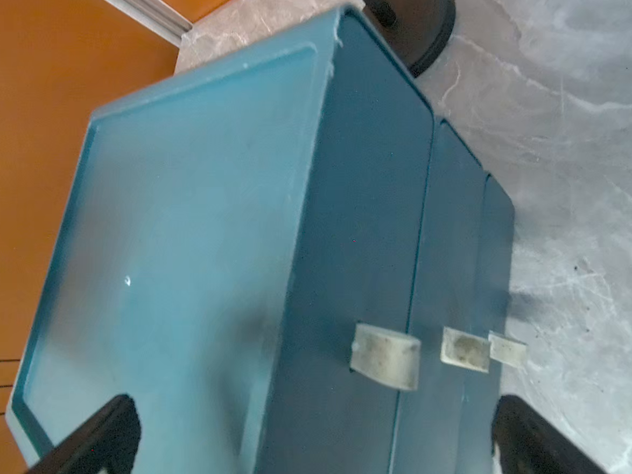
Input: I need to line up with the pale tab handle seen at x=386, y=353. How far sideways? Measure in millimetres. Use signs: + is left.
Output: -19
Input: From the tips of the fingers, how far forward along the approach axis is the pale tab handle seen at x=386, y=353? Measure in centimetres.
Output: 1.3
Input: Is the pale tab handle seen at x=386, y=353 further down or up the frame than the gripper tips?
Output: up
